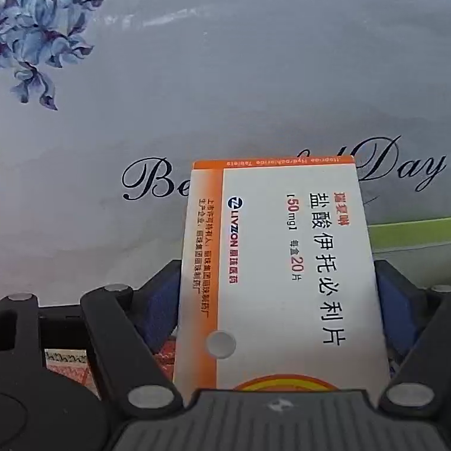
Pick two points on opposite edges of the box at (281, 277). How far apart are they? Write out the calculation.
Real size ≈ 6.0 cm
Edge pixels: (181, 277), (374, 278)
Apparent size = √((374 - 181)² + (278 - 277)²) = 193 px
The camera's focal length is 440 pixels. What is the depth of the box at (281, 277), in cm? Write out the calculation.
Depth = focal length · real size / apparent size = 440 · 6.0 / 193 = 13.7 cm
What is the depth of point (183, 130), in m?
0.208
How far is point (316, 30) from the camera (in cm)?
18.9
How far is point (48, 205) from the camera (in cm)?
22.5
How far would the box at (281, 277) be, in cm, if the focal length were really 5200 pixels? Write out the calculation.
Depth = focal length · real size / apparent size = 5200 · 6.0 / 193 = 161.7 cm
